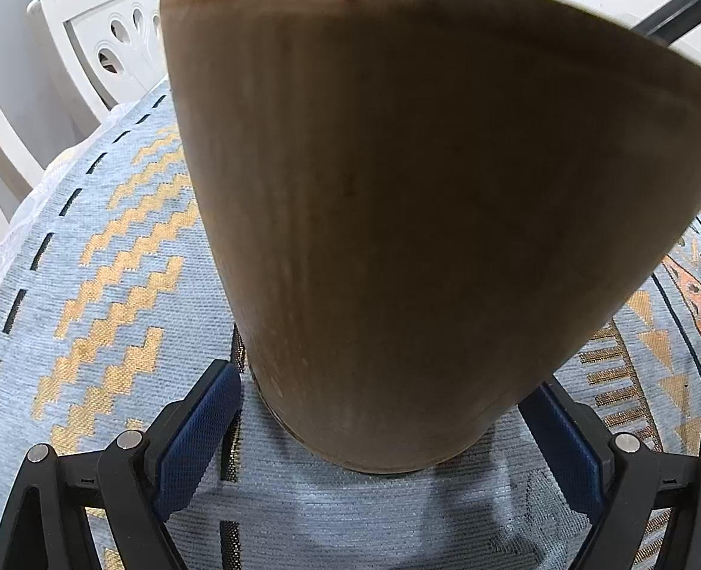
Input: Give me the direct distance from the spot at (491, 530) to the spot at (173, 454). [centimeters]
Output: 11
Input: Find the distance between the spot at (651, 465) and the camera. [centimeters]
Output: 5
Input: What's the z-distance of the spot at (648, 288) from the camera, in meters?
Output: 0.16
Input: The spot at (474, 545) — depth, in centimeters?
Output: 10
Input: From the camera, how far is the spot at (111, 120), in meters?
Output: 0.28
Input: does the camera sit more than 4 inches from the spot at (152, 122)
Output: Yep.
